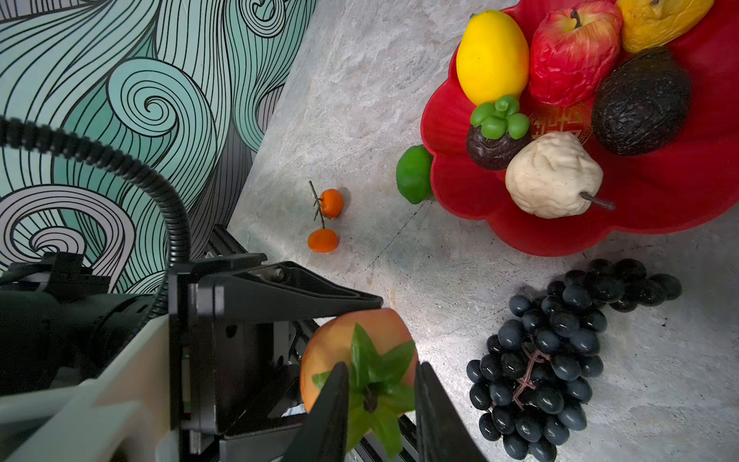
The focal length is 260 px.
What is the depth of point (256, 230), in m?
0.542
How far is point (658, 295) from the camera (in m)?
0.181
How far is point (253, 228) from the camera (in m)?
0.550
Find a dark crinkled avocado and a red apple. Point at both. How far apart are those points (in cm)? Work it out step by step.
Dark crinkled avocado: at (642, 97), depth ≈ 18.6 cm
Red apple: at (575, 44), depth ≈ 20.6 cm
Offset in the image plane ≈ 5.9 cm
Depth offset = 20.6 - 18.6 = 2.0 cm
Total distance = √(offset in the image plane² + depth offset²) = √(5.9² + 2.0²) = 6.2 cm
